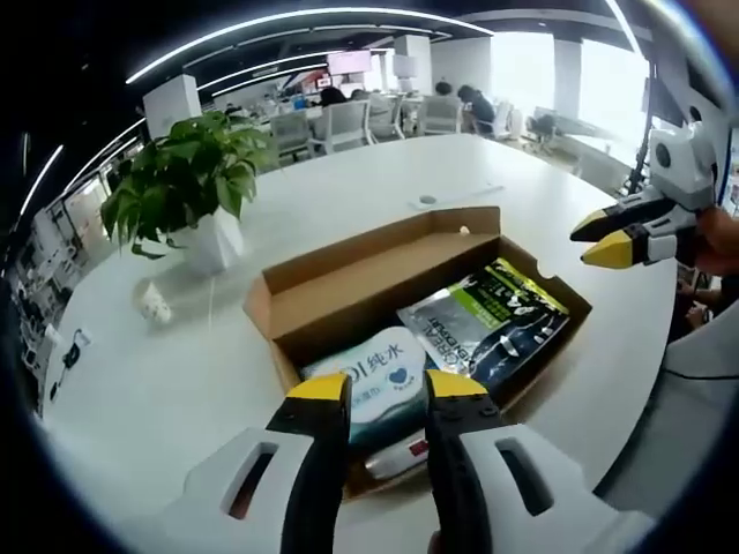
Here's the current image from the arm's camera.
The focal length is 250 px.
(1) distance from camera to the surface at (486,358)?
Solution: The surface at (486,358) sits about 0.19 m away.
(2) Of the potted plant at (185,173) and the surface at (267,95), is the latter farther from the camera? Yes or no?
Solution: yes
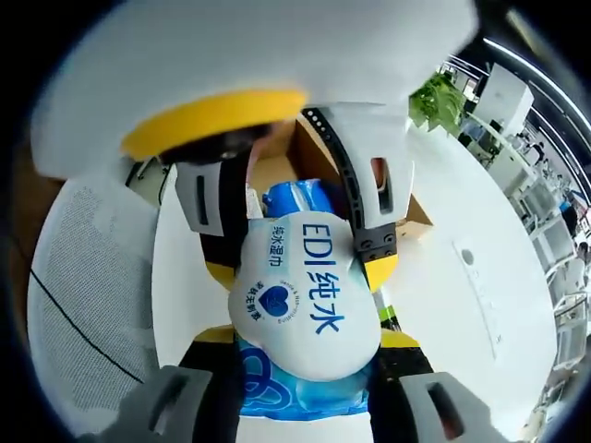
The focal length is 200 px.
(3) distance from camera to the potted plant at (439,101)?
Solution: The potted plant at (439,101) sits about 0.33 m away.
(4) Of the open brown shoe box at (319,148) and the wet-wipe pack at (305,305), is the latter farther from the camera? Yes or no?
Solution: no
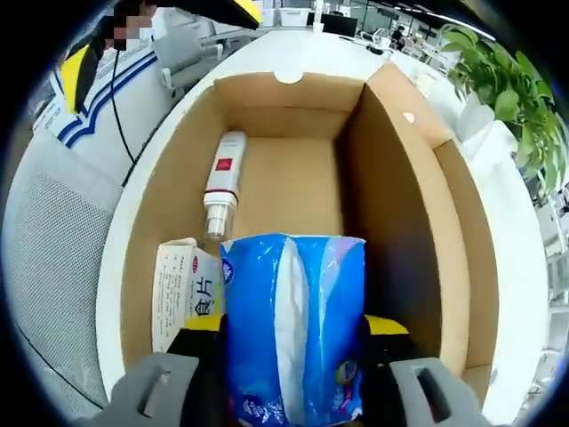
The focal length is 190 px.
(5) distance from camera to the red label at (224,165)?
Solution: The red label at (224,165) sits about 0.16 m away.
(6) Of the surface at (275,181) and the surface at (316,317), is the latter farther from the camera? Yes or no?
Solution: no
